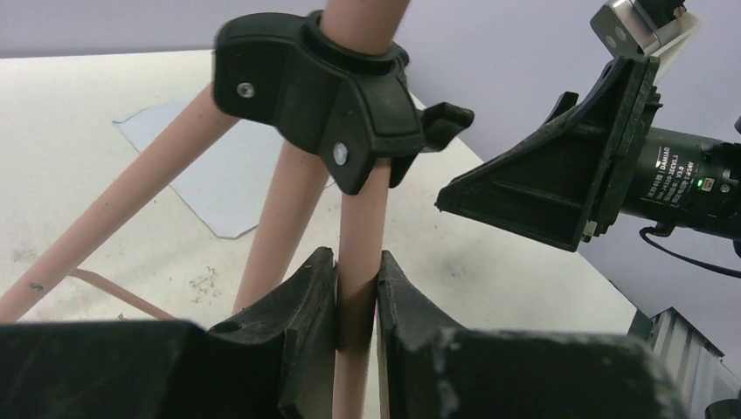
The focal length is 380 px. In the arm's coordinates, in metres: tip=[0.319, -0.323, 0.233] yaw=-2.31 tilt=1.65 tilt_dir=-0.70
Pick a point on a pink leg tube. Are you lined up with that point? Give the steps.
Pink leg tube: pixel (358, 219)
Where the gripper would land if lowered straight down: (251, 413)
Error right in the picture ~ -0.013 m, ignoring height (the point only appears right of the landing spot because of the viewpoint)
Error up in the picture ~ -0.016 m, ignoring height (the point only appears above the landing spot because of the viewpoint)
Picture right, in the arm's axes = (cos(yaw), sin(yaw)) = (cos(-2.31), sin(-2.31)) = (-0.674, -0.739)
Picture up, in the arm's axes = (-sin(yaw), cos(yaw)) = (0.739, -0.674)
Move = error right * picture right + error up * picture up = -0.013 * (-0.674, -0.739) + (-0.016) * (0.739, -0.674) = (-0.003, 0.020) m
Target = tip + move = (0.319, -0.323) + (-0.003, 0.020) = (0.316, -0.303) m
Distance to move = sqrt((-0.003)**2 + 0.020**2) = 0.02022 m
Lined up (within 0.02 m)? 0.02022 >= 0.02, so no
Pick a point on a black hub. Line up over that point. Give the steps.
Black hub: pixel (324, 97)
Where the gripper would land if lowered straight down: (251, 413)
Error right in the picture ~ -0.032 m, ignoring height (the point only appears right of the landing spot because of the viewpoint)
Error up in the picture ~ 0.006 m
Picture right, in the arm's axes = (cos(yaw), sin(yaw)) = (cos(-2.31), sin(-2.31)) = (-0.674, -0.739)
Picture up, in the arm's axes = (-sin(yaw), cos(yaw)) = (0.739, -0.674)
Move = error right * picture right + error up * picture up = -0.032 * (-0.674, -0.739) + 0.006 * (0.739, -0.674) = (0.026, 0.020) m
Target = tip + move = (0.319, -0.323) + (0.026, 0.020) = (0.345, -0.303) m
Distance to move = sqrt(0.026**2 + 0.020**2) = 0.033 m
Lined up already (within 0.02 m)? 0.033 >= 0.02, so no
